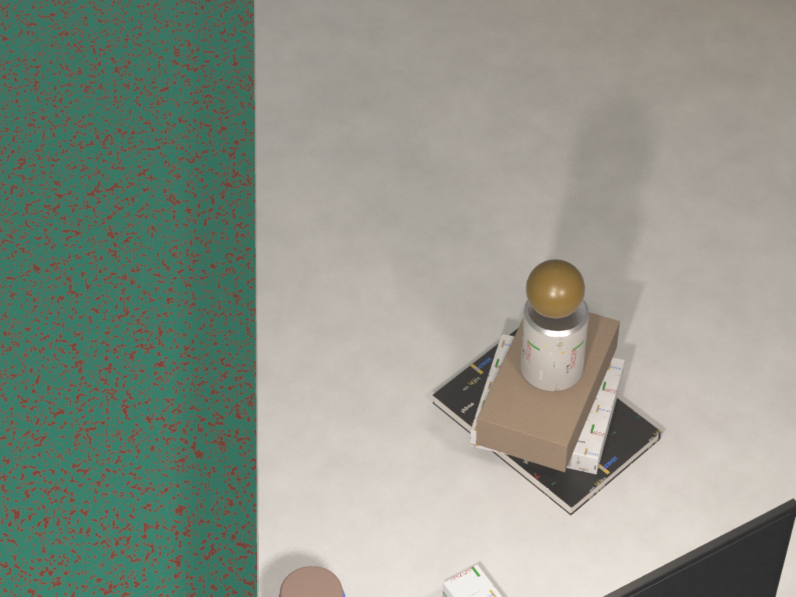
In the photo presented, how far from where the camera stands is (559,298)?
227.1 centimetres

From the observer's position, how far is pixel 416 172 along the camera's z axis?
108.54 inches

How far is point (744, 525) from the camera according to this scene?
1.799 metres

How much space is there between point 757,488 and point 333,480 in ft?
1.651

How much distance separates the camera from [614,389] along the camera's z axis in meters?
2.456

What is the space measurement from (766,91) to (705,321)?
43.3 cm

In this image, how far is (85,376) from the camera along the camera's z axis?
3.387 meters

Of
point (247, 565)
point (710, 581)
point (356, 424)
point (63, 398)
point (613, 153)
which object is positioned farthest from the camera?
point (63, 398)

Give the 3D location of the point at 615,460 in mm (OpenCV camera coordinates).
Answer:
(258, 192, 2429)

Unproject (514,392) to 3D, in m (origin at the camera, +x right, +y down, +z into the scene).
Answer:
(0.136, 0.109, 2.389)

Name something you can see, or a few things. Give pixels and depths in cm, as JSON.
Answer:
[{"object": "can", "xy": [553, 348], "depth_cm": 232.3}]

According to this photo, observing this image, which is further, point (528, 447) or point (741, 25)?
point (741, 25)

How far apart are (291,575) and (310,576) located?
0.021 metres

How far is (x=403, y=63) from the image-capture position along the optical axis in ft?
9.497

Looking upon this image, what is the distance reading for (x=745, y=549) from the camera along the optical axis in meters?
1.820

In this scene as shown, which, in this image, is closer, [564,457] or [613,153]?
[564,457]

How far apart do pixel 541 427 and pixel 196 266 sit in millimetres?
1308

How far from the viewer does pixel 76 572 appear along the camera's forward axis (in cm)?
314.2
